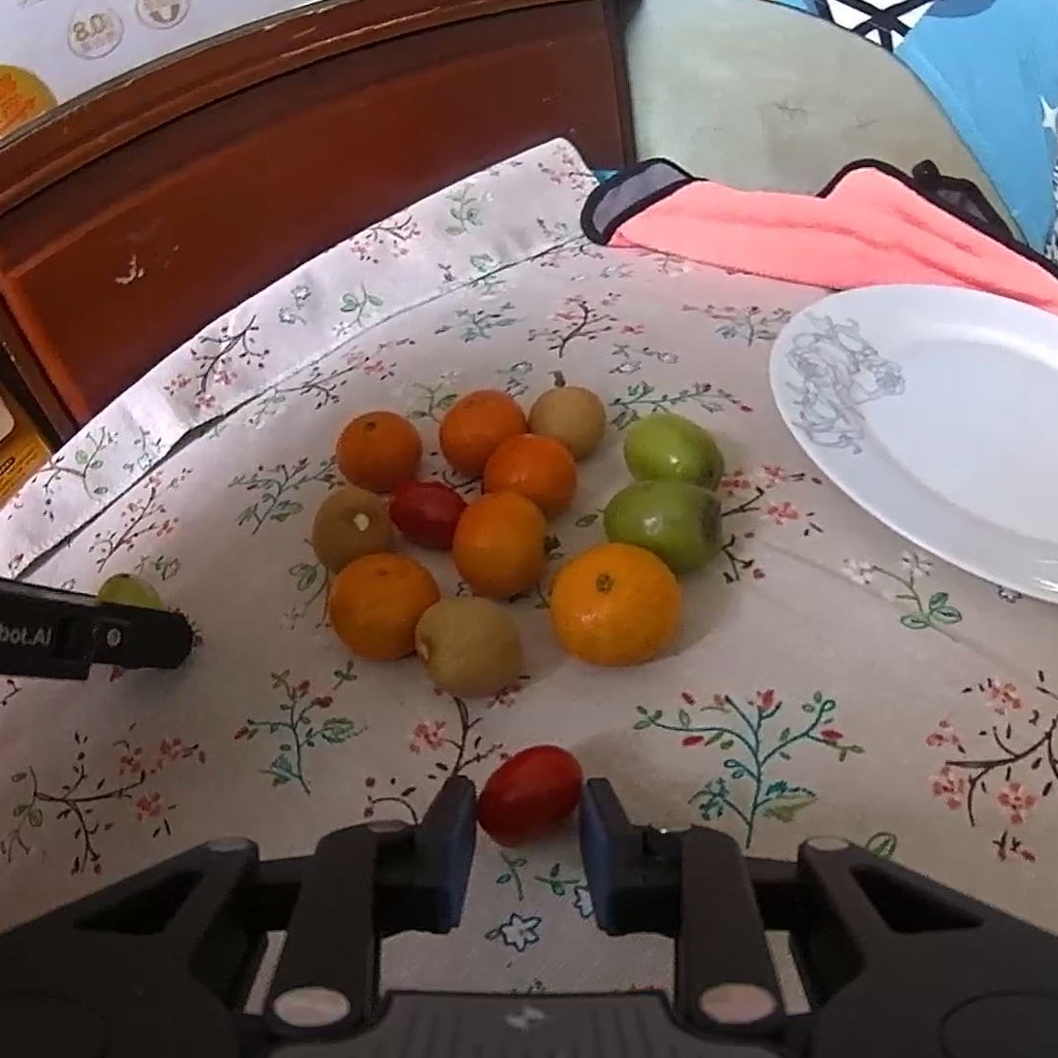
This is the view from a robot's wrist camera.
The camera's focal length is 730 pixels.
Q: Tell me if the orange located at <616, 605> is wider than 0.01 m.
A: yes
Q: Distance from the red tomato located at <535, 788> to the orange located at <616, 605>?
A: 0.058 m
